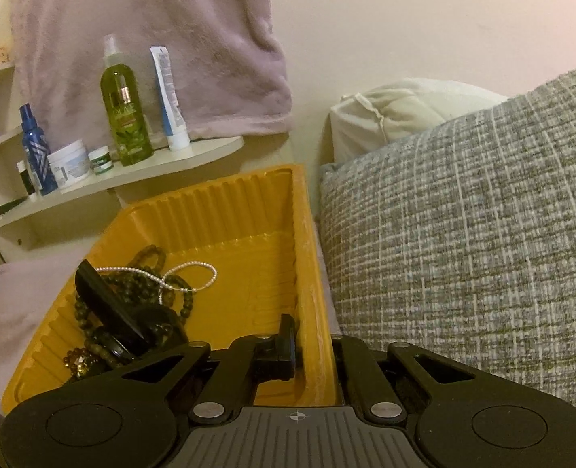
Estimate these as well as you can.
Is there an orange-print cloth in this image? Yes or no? No
The spot at (510, 466) to the grey woven pillow at (479, 221), how far? If it isn't there, say "absent". 154 mm
Find a white pillow. Give the pixel, then the depth in millimeters. If it isn't there, say "absent". (399, 108), 284 mm
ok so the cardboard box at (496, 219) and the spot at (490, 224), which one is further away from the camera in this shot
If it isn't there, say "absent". absent
Compute the depth of the spot at (70, 347) in camera coordinates. 163 mm
How much distance separates the camera from the spot at (210, 142)? 359 mm
